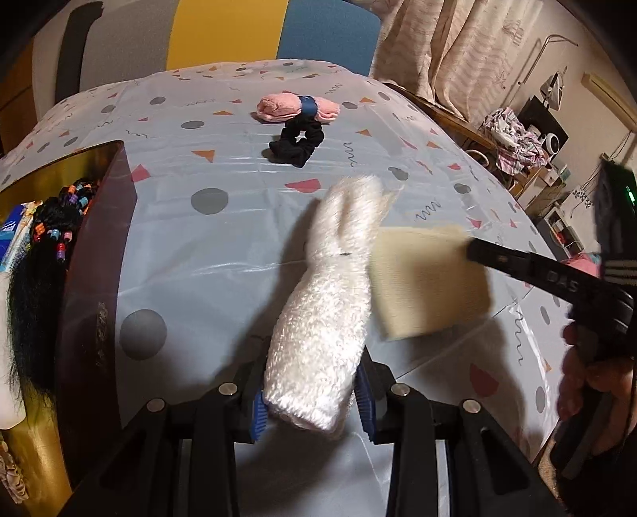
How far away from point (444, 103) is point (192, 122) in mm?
1170

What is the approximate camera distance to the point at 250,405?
7.0cm

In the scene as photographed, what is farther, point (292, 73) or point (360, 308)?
point (292, 73)

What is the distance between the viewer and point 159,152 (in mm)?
196

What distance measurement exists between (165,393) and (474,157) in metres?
1.268

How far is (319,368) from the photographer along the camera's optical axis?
0.286 ft

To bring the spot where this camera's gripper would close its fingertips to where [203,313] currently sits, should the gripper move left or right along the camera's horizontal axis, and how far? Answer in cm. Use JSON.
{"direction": "left", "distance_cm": 6.1}

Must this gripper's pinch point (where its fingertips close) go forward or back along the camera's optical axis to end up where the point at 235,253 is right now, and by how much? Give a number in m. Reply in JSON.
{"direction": "forward", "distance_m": 0.025}

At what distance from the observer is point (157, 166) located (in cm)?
18.3

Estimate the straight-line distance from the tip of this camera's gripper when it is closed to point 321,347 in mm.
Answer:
39

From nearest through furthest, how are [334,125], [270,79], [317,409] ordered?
[317,409] < [334,125] < [270,79]

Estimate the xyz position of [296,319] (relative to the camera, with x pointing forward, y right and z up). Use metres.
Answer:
(0.100, -0.007, -0.017)

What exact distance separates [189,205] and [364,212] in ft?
0.429

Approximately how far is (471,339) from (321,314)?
15.1 cm

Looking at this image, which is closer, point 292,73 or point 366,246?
point 366,246

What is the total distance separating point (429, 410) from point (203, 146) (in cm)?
28.3

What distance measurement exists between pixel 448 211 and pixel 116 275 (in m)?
0.352

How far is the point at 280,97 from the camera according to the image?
260 mm

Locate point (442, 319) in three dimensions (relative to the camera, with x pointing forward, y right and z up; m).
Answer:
(0.149, 0.088, -0.028)

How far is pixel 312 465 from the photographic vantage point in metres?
0.097

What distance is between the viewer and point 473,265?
0.544 ft

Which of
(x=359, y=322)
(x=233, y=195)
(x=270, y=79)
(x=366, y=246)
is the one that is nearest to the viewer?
(x=359, y=322)

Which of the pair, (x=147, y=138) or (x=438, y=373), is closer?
(x=438, y=373)

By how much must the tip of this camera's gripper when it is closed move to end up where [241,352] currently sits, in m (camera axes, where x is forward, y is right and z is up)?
(-0.007, -0.038, -0.005)

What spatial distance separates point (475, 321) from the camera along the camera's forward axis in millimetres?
183

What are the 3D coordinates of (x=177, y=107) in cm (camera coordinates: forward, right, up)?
(27.5, -21.6, 27.2)

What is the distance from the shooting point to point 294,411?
77 millimetres
